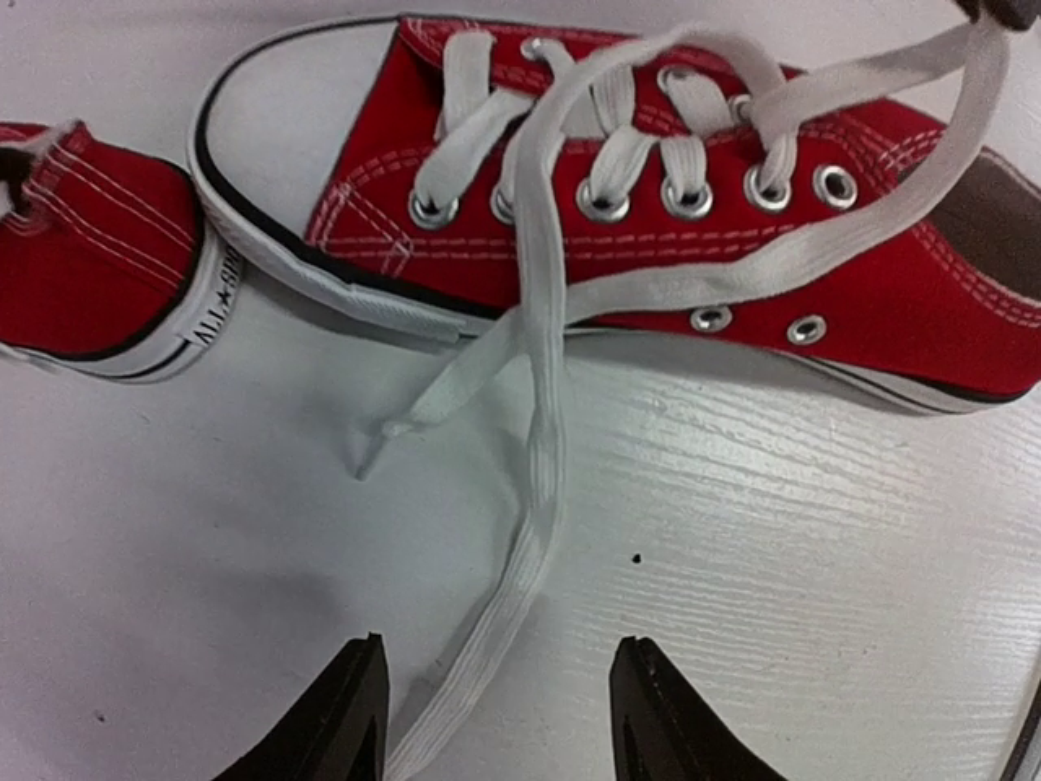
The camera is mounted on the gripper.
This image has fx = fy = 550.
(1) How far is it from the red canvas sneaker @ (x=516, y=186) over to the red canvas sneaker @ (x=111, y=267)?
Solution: 9 cm
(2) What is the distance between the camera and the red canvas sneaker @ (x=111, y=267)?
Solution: 10 cm
